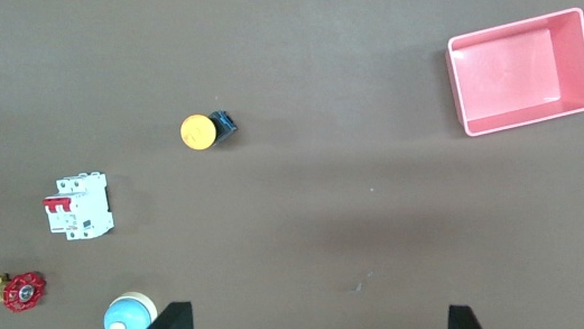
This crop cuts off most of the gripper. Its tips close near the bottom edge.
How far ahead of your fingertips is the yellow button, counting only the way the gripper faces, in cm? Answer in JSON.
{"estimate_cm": 31.7}
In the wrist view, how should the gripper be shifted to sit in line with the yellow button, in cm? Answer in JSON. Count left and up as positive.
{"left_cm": 15.6, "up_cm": 5.7}
